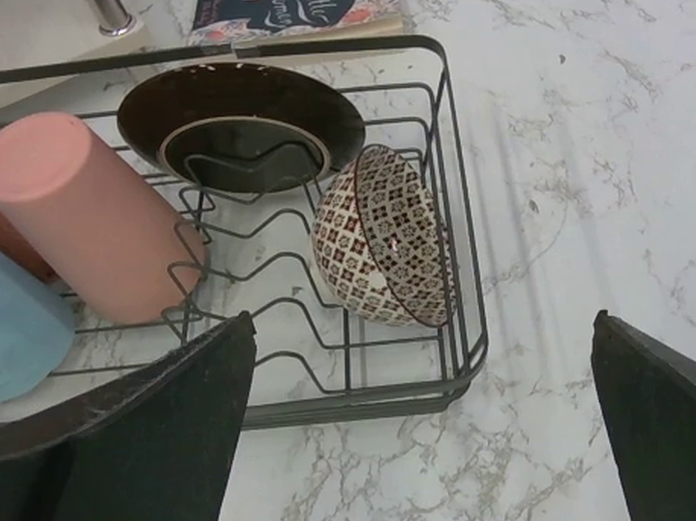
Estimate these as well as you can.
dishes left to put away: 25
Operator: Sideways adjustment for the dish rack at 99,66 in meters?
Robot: The side offset from the fingertips to the dish rack at 99,66 works out to 0.222 metres left.
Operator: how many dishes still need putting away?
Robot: 25 dishes
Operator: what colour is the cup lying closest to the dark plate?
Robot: it's a soft pink, kind of salmon.
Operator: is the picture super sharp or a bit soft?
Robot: it's a bit soft and low-res, but everything is still easy to make out.
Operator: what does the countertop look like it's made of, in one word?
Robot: marble
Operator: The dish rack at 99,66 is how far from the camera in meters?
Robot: Seen from the camera, the dish rack at 99,66 lies at a depth of 0.403 metres.
